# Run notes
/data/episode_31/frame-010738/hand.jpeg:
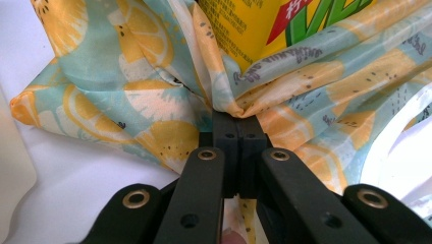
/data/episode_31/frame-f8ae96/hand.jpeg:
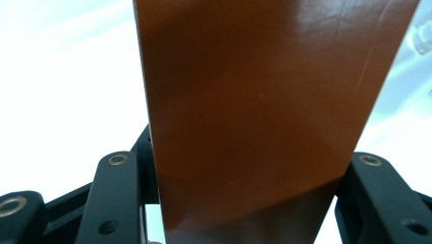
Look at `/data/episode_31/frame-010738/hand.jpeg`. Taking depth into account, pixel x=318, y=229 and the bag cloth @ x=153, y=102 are 0.077 meters apart.
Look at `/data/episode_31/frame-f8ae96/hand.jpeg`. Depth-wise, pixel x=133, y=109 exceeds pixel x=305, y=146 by 0.099 meters.
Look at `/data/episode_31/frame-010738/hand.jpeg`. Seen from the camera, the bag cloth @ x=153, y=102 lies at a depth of 0.097 meters.
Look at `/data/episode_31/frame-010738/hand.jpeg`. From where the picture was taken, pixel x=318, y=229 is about 0.048 meters away.
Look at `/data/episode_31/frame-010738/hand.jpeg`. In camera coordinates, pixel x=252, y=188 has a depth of 0.085 meters.
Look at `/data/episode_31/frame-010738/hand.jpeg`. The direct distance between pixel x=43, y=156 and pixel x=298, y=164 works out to 0.111 meters.
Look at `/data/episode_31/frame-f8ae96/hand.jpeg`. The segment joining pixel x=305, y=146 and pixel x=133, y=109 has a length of 0.132 meters.
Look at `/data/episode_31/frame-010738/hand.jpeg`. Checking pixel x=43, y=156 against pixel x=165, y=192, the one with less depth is pixel x=165, y=192.
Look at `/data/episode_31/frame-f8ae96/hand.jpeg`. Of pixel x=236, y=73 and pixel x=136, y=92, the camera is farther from pixel x=136, y=92.
